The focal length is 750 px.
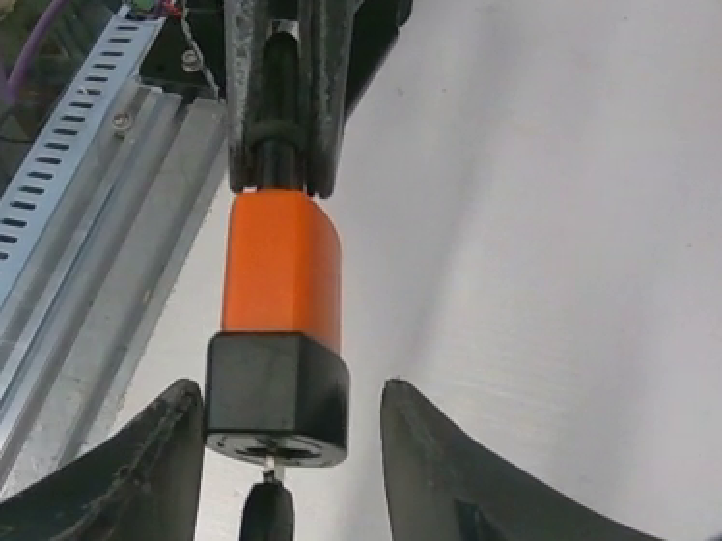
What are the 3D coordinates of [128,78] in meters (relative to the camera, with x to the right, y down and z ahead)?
(-0.144, -0.119, 0.460)

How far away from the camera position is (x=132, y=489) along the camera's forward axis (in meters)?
0.09

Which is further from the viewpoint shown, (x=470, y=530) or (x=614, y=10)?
(x=614, y=10)

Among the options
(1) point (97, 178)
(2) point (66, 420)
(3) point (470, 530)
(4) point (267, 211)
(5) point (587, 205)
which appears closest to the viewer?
(3) point (470, 530)

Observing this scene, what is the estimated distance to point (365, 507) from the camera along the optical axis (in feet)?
1.03

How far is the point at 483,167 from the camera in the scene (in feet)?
1.31

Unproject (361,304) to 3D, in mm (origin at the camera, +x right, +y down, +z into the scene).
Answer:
(0, 17, 364)

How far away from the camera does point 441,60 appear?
439 mm

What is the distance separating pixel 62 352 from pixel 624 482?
0.887 ft

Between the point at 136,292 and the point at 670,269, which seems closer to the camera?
the point at 670,269

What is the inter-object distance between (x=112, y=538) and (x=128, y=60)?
17.35 inches

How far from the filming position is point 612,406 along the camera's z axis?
1.078ft

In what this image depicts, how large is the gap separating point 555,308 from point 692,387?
2.61 inches

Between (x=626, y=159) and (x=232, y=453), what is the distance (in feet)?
1.06

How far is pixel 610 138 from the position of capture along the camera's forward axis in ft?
1.32

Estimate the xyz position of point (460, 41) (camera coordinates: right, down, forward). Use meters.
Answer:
(0.056, -0.131, 0.446)

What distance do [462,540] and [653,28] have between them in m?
0.42

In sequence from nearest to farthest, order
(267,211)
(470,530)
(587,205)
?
(470,530)
(267,211)
(587,205)

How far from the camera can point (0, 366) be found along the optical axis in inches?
14.50

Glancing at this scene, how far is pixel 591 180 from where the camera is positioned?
15.31 inches

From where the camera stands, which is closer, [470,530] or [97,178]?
[470,530]

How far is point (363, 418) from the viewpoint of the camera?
1.101ft

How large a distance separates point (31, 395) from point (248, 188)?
272 millimetres
